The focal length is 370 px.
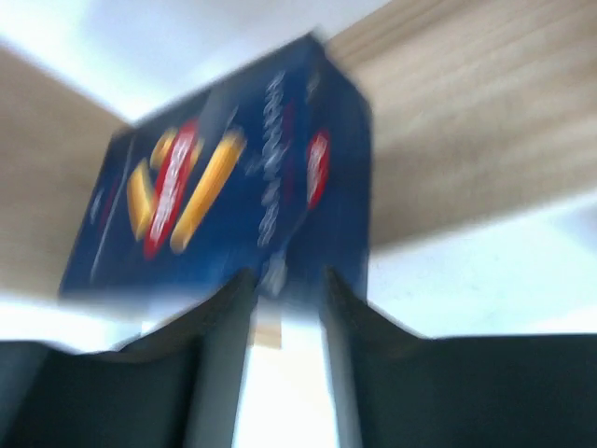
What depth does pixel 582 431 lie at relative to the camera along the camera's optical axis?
0.095 ft

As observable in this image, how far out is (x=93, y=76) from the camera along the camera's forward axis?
553mm

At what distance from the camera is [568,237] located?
338 mm

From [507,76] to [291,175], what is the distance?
0.157 metres

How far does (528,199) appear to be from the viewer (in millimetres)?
189

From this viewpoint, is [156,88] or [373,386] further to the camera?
[156,88]

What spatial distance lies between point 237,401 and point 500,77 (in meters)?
0.234

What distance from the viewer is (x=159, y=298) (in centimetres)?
18.5

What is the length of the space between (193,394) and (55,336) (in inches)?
26.75

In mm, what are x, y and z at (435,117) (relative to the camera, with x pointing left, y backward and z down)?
(-87, -238, -71)

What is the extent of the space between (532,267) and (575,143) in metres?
0.200

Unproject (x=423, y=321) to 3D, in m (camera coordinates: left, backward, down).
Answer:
(-0.128, -0.384, 0.099)

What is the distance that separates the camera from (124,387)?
45 mm

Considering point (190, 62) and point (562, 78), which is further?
point (190, 62)

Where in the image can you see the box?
(224, 177)

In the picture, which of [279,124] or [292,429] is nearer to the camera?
[279,124]

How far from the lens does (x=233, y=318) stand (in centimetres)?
9.3

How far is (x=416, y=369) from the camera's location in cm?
3.3
